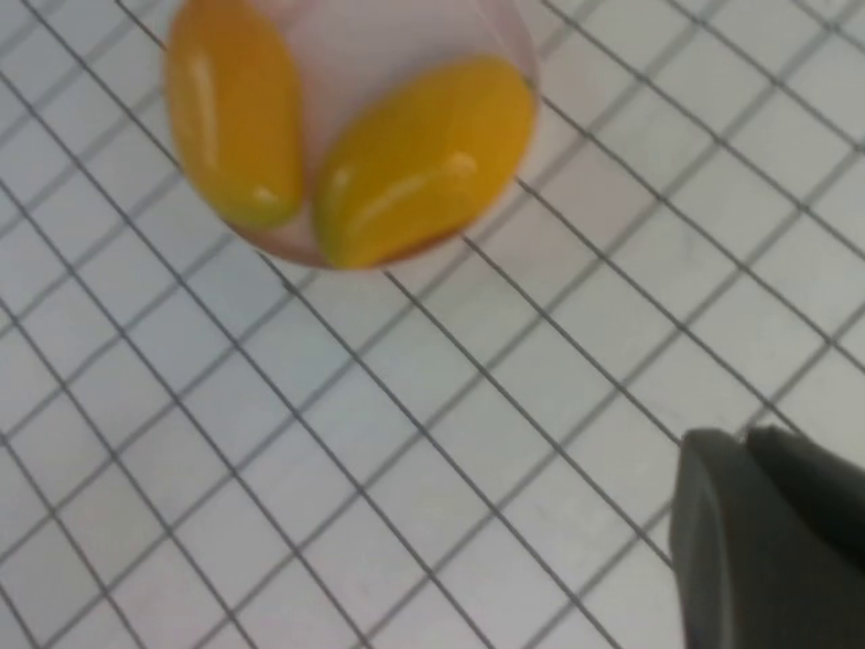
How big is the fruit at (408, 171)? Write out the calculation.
True span ≈ 11.6 cm
Edge pixels: (316, 230), (531, 94)
Apparent span = √((531 − 316)² + (230 − 94)²) = 254 px
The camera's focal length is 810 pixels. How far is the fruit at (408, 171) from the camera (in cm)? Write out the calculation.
Depth = focal length × true span / apparent span = 810 × 11.6 / 254 = 37.0 cm
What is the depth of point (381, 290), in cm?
39.1
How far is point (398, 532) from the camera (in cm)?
35.9
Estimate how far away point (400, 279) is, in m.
0.390
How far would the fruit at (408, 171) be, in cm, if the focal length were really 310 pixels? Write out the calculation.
Depth = focal length × true span / apparent span = 310 × 11.6 / 254 = 14.2 cm
